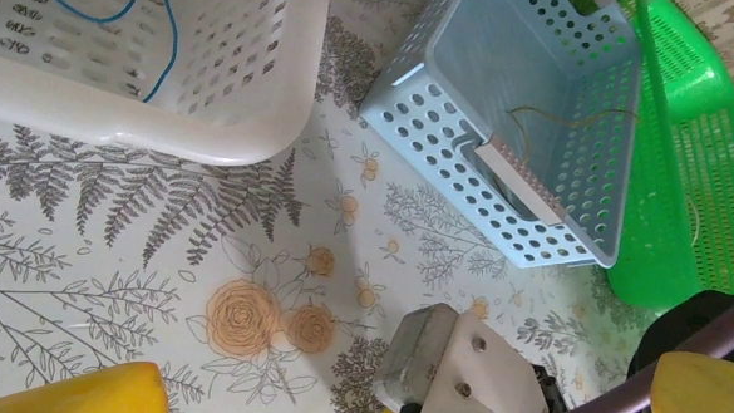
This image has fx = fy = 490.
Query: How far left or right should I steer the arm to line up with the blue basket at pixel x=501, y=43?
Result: Right by 9.9 centimeters
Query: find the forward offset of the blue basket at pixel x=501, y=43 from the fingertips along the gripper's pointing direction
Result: Approx. 43.5 centimeters
